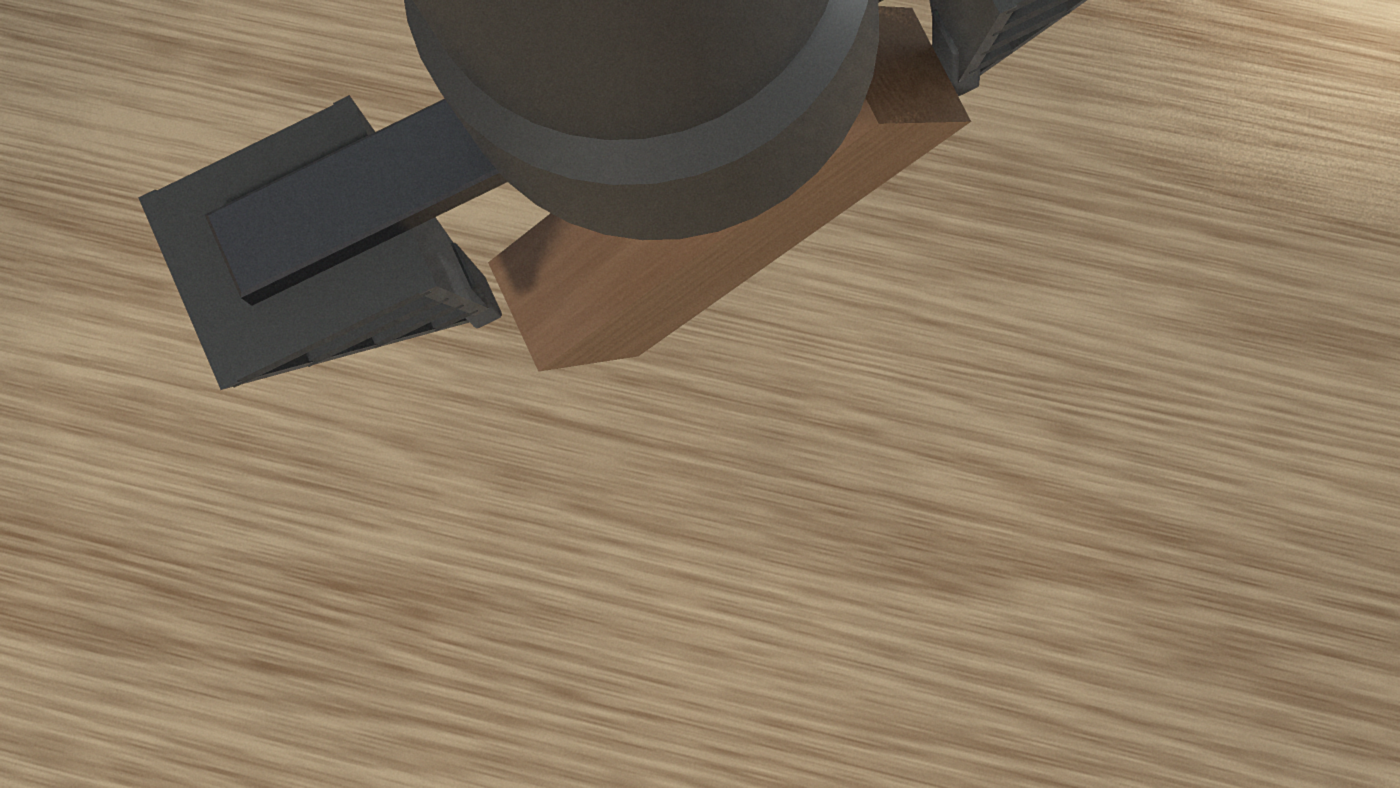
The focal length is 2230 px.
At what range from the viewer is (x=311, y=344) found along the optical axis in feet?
0.981

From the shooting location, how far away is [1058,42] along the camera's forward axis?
2.393ft

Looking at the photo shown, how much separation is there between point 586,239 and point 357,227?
0.082m

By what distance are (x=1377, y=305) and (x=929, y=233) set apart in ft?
0.446

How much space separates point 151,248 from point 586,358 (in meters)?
0.334

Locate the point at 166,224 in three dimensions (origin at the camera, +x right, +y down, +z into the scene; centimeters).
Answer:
(-7.3, -2.3, 30.4)

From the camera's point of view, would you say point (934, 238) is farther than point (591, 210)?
Yes

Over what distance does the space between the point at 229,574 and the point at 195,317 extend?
1.086 ft

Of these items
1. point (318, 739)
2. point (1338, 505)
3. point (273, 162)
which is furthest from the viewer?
point (1338, 505)

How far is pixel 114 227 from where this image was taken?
2.261 ft

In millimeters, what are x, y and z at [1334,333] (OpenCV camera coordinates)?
(189, -18, 664)

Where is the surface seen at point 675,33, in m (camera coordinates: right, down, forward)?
(-0.002, -0.036, 0.223)

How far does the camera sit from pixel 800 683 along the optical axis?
0.601 metres

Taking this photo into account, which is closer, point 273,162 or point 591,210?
point 591,210

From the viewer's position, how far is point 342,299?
0.983 ft

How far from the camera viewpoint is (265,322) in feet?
0.985

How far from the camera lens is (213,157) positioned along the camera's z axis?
0.704 meters

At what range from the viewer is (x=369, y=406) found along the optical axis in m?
0.652

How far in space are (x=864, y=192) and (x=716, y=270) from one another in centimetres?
2.8

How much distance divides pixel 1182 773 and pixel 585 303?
28.2 centimetres

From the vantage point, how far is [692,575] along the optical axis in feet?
2.033

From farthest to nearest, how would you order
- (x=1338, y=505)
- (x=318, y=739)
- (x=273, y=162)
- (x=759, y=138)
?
(x=1338, y=505)
(x=318, y=739)
(x=273, y=162)
(x=759, y=138)
